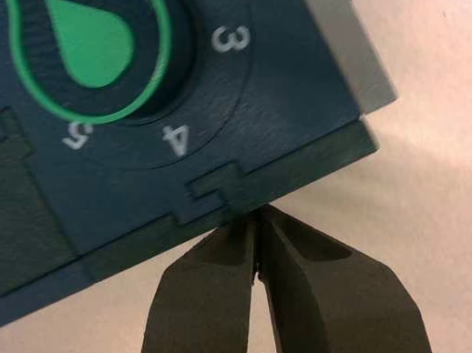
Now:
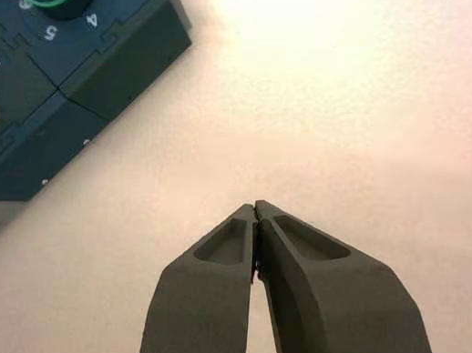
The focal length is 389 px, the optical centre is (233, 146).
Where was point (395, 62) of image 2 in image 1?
out of view
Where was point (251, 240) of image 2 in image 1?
on the gripper
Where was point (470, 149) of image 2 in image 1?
out of view
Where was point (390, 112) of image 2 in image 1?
out of view
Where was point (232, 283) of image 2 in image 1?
on the gripper
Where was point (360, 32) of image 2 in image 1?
out of view
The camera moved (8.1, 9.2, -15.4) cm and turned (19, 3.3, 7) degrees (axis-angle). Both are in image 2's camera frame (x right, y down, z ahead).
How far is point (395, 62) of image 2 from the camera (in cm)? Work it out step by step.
In image 1: out of view, so can't triangulate
Depth by eye ~ 32.8 cm
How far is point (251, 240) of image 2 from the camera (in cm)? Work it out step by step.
In image 1: it moves with the camera, so can't triangulate
Depth by eye ~ 10.2 cm
